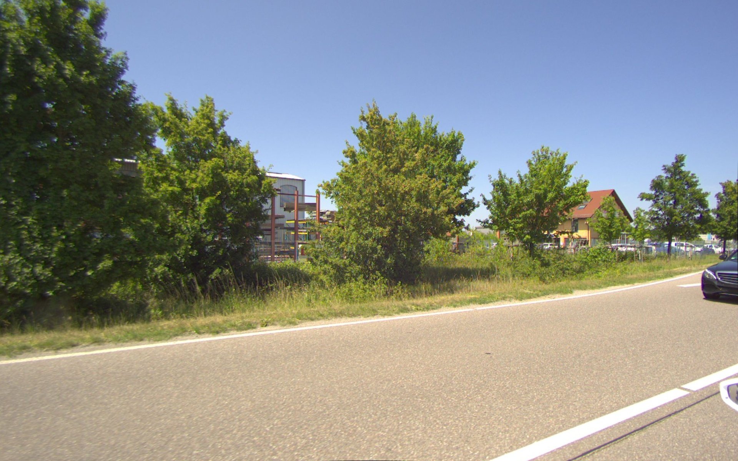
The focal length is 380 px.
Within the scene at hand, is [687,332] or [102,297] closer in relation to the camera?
[687,332]

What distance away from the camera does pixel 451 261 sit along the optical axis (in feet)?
79.7

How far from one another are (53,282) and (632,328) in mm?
9578

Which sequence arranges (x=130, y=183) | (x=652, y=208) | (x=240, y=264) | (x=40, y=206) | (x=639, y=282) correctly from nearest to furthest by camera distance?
(x=40, y=206) < (x=130, y=183) < (x=639, y=282) < (x=240, y=264) < (x=652, y=208)

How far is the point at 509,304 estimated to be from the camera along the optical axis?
7.84 metres

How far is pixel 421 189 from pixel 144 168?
31.2 feet

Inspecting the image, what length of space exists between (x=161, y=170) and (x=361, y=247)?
25.6ft

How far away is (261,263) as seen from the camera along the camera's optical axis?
688 inches

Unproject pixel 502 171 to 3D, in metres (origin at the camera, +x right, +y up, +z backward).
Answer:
(7.12, 3.21, -20.52)

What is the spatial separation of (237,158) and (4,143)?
789 cm

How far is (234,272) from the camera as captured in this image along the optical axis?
46.4ft

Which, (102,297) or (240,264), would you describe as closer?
(102,297)

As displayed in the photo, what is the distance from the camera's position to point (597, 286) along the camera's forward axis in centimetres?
1109

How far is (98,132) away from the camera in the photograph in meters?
6.88

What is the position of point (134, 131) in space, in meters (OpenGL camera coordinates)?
(-4.62, 1.90, -7.36)

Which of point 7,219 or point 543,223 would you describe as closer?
point 7,219

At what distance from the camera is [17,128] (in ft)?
20.8

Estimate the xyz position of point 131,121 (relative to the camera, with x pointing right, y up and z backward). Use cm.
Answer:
(-446, 199, -701)

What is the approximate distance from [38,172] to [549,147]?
20593 millimetres

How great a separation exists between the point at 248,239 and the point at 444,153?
10121 millimetres

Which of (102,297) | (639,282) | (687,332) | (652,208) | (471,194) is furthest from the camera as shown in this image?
(652,208)

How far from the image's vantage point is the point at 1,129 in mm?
6320

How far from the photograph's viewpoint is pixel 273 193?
15705mm
